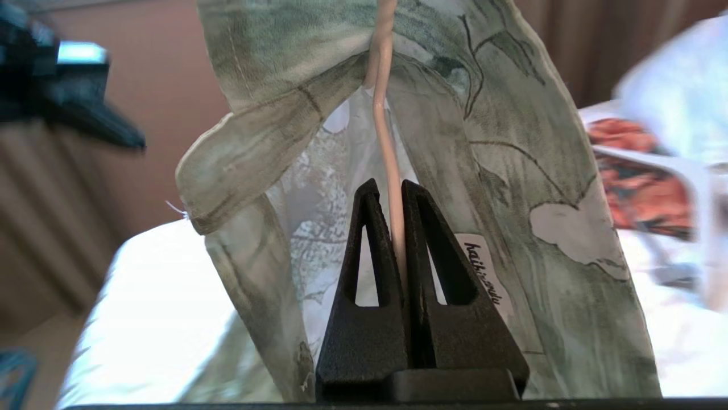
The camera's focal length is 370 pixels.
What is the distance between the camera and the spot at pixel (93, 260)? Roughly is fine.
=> 1.4m
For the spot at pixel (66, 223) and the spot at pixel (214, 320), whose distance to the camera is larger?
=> The spot at pixel (66, 223)
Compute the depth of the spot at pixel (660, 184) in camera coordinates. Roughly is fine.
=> 0.7m
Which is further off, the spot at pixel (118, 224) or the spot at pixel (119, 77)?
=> The spot at pixel (118, 224)
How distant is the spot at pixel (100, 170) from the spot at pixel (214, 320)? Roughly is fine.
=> 1.0m
